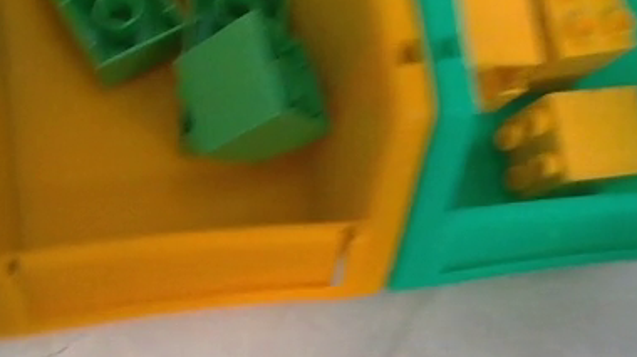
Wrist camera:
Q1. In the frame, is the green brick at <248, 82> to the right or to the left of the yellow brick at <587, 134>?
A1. Left.

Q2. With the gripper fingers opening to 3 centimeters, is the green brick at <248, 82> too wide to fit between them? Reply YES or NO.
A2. YES.

